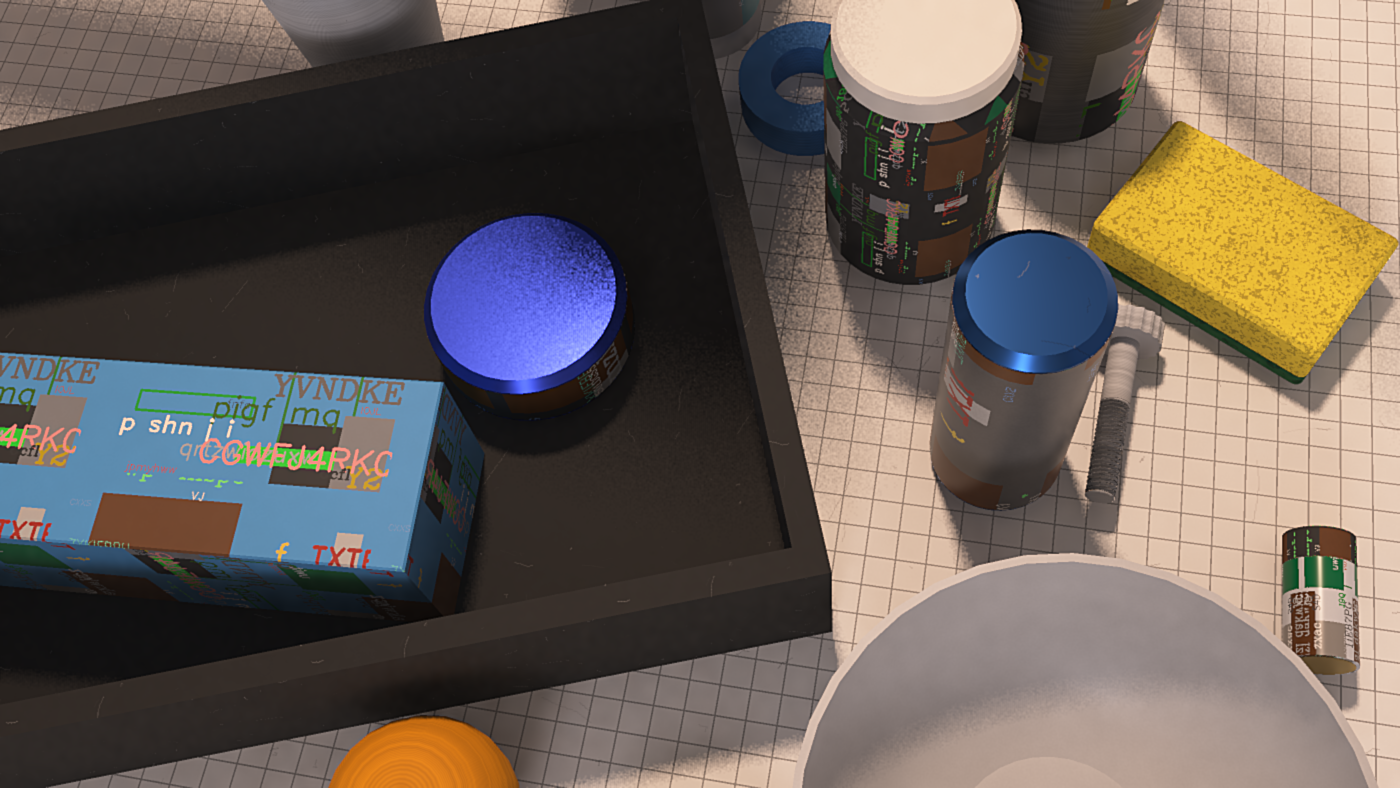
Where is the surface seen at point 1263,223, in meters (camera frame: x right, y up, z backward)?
(0.230, 0.070, -0.583)

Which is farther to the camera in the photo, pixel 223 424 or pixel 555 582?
pixel 555 582

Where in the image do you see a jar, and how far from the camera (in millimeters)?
(917, 130), 514 millimeters

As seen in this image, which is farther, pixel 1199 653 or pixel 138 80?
pixel 138 80

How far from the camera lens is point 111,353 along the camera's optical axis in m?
0.63

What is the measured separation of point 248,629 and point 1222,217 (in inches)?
16.90

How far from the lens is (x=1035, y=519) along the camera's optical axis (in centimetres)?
56.8

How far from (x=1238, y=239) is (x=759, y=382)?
8.43 inches

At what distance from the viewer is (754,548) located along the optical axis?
57.0 cm

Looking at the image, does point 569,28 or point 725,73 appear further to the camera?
point 725,73

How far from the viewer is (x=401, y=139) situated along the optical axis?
63.5cm

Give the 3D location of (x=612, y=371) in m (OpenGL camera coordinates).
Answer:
(-0.036, 0.009, -0.595)

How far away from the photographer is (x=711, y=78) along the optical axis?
1.904 feet

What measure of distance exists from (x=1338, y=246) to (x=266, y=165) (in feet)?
1.49

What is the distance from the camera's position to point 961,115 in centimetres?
50.9

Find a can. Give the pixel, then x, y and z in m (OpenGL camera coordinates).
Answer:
(1018, 365), at (0.101, 0.009, -0.453)

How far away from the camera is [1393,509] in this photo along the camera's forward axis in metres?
0.56

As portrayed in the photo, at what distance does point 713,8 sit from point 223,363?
10.59 inches

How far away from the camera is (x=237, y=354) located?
628 mm
